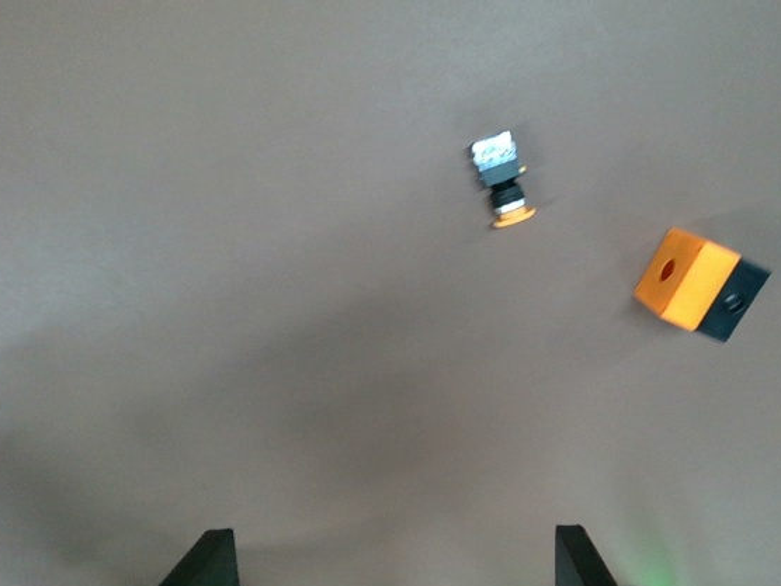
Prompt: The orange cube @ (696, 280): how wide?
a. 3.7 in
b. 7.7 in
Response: a

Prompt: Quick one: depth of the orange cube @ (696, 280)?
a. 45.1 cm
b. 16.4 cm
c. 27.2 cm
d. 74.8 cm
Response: a

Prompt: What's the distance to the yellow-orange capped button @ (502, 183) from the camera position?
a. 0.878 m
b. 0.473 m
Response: b

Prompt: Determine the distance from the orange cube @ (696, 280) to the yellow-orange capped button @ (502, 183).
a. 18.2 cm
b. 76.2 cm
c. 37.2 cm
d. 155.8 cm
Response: a

